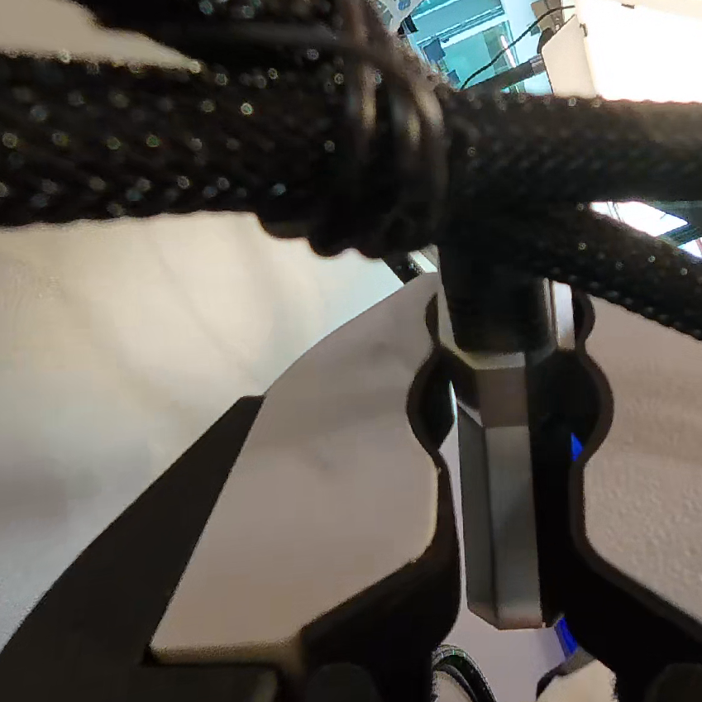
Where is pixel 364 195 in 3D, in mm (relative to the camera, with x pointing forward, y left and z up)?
(60, -2, 14)

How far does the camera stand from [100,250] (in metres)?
0.170

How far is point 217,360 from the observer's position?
0.653 ft

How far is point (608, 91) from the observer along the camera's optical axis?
73.1 centimetres

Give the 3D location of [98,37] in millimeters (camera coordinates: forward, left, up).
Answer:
(211, 66, 90)

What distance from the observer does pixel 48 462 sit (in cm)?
13.4

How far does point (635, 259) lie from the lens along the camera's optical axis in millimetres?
64

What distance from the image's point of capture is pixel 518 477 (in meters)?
0.101

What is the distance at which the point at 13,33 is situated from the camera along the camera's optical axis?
0.174 m

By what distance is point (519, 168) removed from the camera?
0.195 ft

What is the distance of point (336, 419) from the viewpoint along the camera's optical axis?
0.304ft

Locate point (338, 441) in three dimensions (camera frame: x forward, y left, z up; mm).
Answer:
(89, 0, -11)
